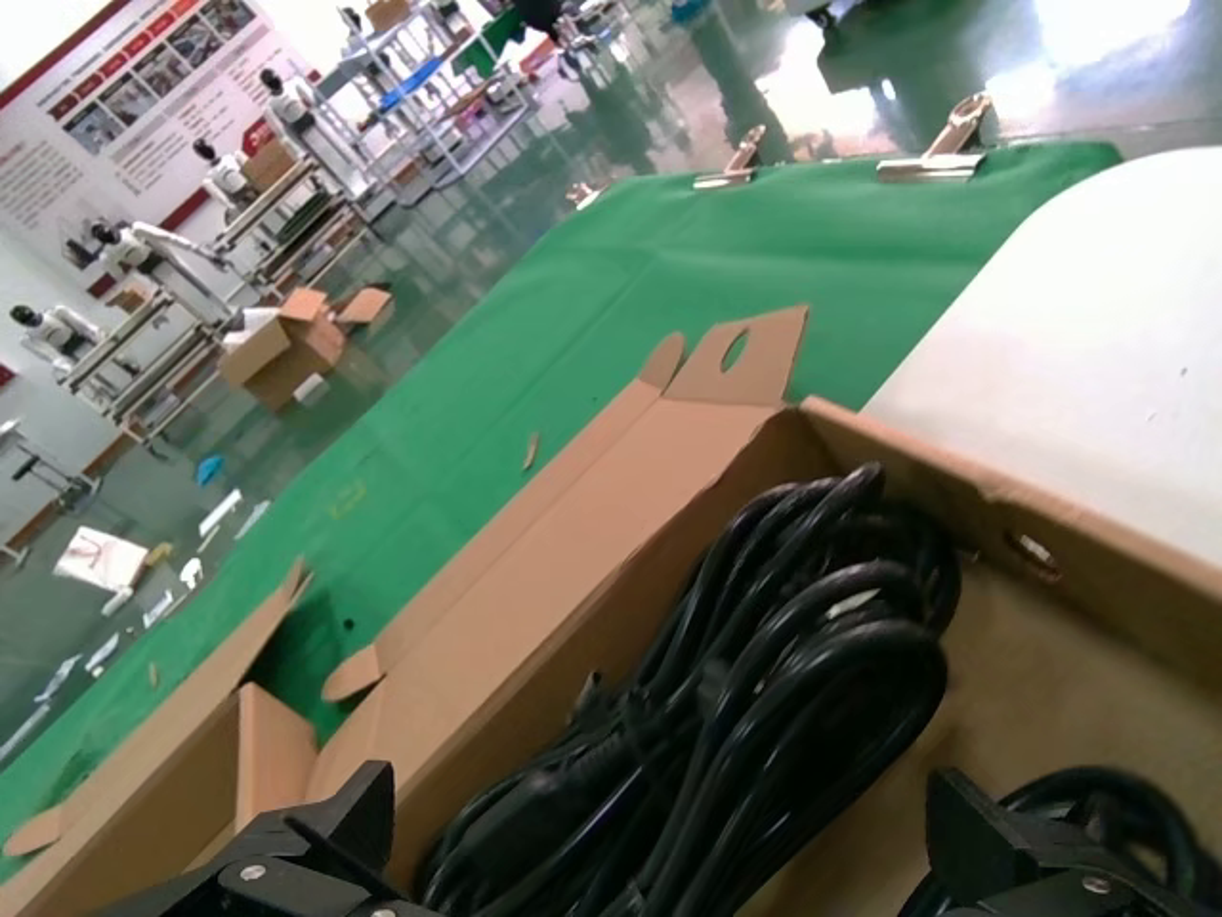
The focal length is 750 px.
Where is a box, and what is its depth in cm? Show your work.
Location: (298, 344)
Edge pixels: (247, 391), (327, 317)
Size in the image = sqrt((327 - 247)^2 + (391 - 317)^2) = 109 px
Actual size ≈ 60.1 cm
Distance = focal length * actual size / size in the image = 750 * 60.1 / 109 = 413.5 cm
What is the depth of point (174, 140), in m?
6.224
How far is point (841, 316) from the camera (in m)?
0.404
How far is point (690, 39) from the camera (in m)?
4.729
